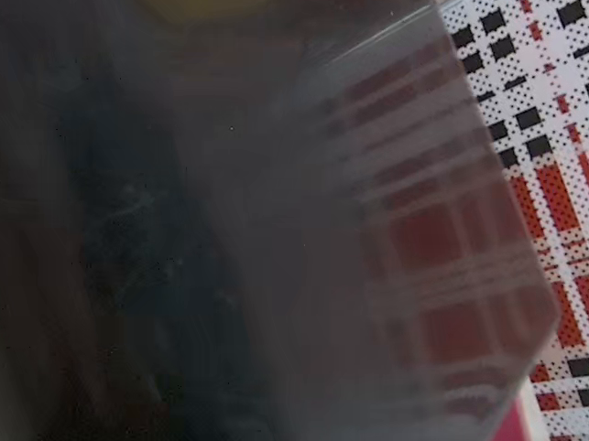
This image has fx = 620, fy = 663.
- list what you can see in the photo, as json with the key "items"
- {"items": ["dark glossy surface", "checked cloth", "pink thing at the bottom edge"]}
- Point x=224, y=139 or point x=92, y=244, which one's closer?
- point x=92, y=244
- Say whether point x=100, y=340 is located less than 6 cm from the camera that shot this. (Y/N)
- N
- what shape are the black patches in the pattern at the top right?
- squares and rectangles
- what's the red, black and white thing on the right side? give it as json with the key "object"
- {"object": "checked cloth"}
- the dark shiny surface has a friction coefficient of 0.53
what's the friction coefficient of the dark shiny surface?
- 0.53
